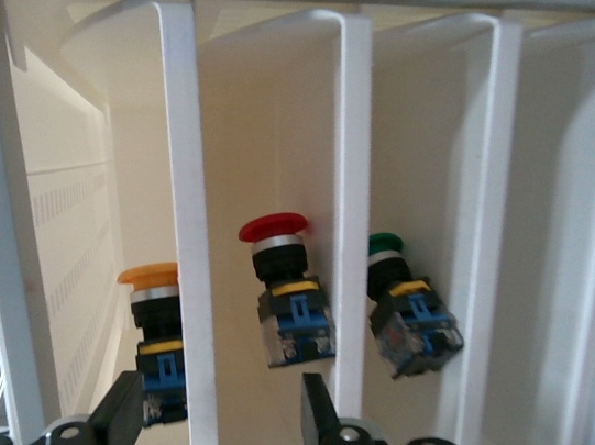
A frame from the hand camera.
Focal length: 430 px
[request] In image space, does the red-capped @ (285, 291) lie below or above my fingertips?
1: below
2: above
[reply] 2
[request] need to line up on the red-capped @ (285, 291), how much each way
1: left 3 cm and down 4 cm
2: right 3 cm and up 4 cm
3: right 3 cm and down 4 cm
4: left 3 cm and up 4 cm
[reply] 2
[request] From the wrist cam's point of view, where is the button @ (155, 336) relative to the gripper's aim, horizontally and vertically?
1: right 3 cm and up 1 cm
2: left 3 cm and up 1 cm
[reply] 2
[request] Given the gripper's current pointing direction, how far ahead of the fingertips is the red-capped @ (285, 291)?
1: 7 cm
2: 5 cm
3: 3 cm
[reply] 2
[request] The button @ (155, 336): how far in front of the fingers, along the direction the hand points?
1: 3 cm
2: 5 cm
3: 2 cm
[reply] 2
